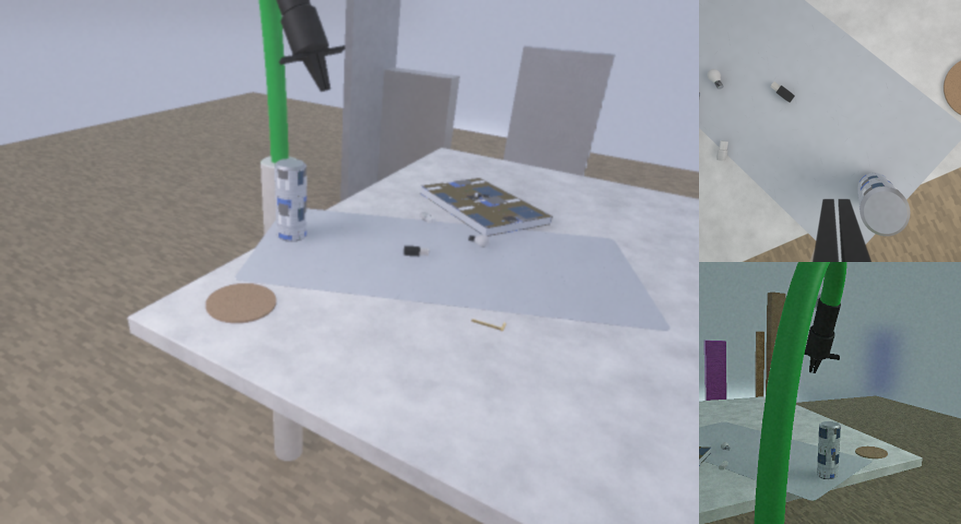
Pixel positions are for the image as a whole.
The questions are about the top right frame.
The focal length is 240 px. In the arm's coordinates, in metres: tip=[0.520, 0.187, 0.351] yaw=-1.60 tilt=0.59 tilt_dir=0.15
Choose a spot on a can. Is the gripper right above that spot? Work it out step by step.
Can: pixel (882, 205)
Going straight down, the gripper lands at: (846, 164)
Gap right in the picture ≈ 0.041 m
Gap up in the picture ≈ -0.032 m
Picture right, in the arm's axes = (cos(yaw), sin(yaw)) = (cos(-1.60), sin(-1.60)) = (-0.029, -1.000)
Picture up, in the arm's axes = (-sin(yaw), cos(yaw)) = (1.000, -0.029)
Move = gap right * picture right + gap up * picture up = 0.041 * (-0.029, -1.000) + (-0.032) * (1.000, -0.029) = (-0.033, -0.040) m
New position = tip + move = (0.520, 0.187) + (-0.033, -0.040) = (0.487, 0.147) m
Length of the move = sqrt((-0.033)^2 + (-0.040)^2) = 0.052 m
Lined up (within 0.02 m)? 0.052 >= 0.02, so no
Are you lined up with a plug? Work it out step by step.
Plug: pixel (783, 91)
Going straight down, the gripper lands at: (846, 164)
Gap right in the picture ≈ -0.104 m
Gap up in the picture ≈ 0.122 m
Picture right, in the arm's axes = (cos(yaw), sin(yaw)) = (cos(-1.60), sin(-1.60)) = (-0.029, -1.000)
Picture up, in the arm's axes = (-sin(yaw), cos(yaw)) = (1.000, -0.029)
Move = gap right * picture right + gap up * picture up = -0.104 * (-0.029, -1.000) + 0.122 * (1.000, -0.029) = (0.125, 0.100) m
New position = tip + move = (0.520, 0.187) + (0.125, 0.100) = (0.645, 0.287) m
Length of the move = sqrt(0.125^2 + 0.100^2) = 0.160 m
Lined up (within 0.02 m)? 0.160 >= 0.02, so no
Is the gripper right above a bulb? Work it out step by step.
Bulb: pixel (715, 78)
Going straight down, the gripper lands at: (846, 164)
Gap right in the picture ≈ -0.222 m
Gap up in the picture ≈ 0.149 m
Picture right, in the arm's axes = (cos(yaw), sin(yaw)) = (cos(-1.60), sin(-1.60)) = (-0.029, -1.000)
Picture up, in the arm's axes = (-sin(yaw), cos(yaw)) = (1.000, -0.029)
Move = gap right * picture right + gap up * picture up = -0.222 * (-0.029, -1.000) + 0.149 * (1.000, -0.029) = (0.155, 0.218) m
New position = tip + move = (0.520, 0.187) + (0.155, 0.218) = (0.675, 0.405) m
Length of the move = sqrt(0.155^2 + 0.218^2) = 0.267 m
Lined up (within 0.02 m)? 0.267 >= 0.02, so no
